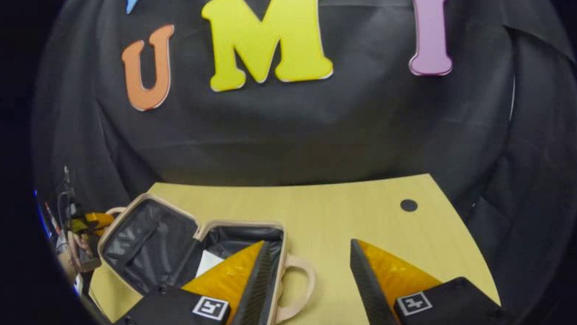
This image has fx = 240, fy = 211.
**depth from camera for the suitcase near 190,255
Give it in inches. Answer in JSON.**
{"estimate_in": 20.3}

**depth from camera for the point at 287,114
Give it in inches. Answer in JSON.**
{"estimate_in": 26.2}

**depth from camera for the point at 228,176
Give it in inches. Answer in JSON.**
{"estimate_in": 33.7}

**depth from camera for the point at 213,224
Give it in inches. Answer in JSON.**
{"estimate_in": 23.7}

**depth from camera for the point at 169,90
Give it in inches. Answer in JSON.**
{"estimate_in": 28.0}

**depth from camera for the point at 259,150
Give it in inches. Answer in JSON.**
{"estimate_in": 29.8}

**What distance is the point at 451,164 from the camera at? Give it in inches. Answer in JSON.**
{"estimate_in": 27.6}

